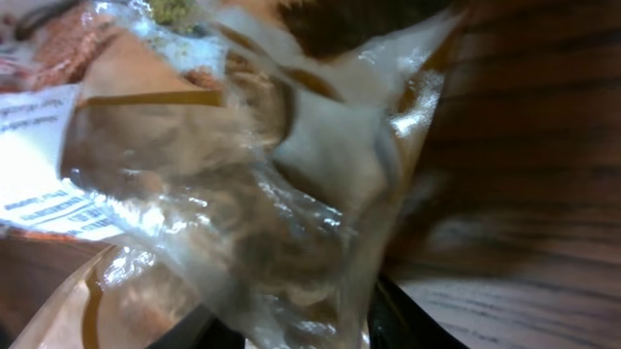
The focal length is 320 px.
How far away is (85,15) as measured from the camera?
0.091 m

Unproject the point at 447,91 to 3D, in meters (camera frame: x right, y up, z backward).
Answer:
(0.030, 0.018, -0.068)

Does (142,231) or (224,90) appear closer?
(224,90)

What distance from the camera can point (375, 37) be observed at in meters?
0.065

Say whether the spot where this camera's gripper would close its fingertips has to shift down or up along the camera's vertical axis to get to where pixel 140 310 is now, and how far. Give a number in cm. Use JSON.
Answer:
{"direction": "down", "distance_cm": 2.0}

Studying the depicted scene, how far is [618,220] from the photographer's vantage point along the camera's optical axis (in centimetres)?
6.6

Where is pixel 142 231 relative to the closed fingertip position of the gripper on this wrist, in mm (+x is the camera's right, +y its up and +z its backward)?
(-54, 16, -8)

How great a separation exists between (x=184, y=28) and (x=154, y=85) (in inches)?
0.73

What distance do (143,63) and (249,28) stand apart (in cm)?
3.6

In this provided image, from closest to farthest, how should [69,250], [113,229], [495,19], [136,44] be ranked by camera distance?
1. [495,19]
2. [136,44]
3. [113,229]
4. [69,250]

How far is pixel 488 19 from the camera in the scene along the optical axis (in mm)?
60

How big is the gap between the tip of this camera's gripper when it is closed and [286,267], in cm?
0.9

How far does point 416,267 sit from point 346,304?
24mm

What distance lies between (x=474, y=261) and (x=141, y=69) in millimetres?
105

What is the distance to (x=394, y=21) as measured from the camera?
6.3cm

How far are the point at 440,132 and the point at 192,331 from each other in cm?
6.7

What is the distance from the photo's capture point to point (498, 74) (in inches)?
2.50

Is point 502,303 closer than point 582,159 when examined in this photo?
No

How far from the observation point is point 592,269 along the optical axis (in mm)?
73

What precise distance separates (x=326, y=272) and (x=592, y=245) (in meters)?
0.064

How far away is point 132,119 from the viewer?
0.300 feet

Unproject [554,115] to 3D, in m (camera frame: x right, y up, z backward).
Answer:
(0.049, 0.011, -0.062)

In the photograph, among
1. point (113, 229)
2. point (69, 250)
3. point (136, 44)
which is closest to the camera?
point (136, 44)

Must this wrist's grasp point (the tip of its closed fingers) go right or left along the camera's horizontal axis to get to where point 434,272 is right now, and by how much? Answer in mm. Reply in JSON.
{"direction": "right", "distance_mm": 37}

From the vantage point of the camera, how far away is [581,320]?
80mm

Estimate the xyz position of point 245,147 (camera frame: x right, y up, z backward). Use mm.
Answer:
(-16, 7, -84)

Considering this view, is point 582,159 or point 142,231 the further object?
point 142,231
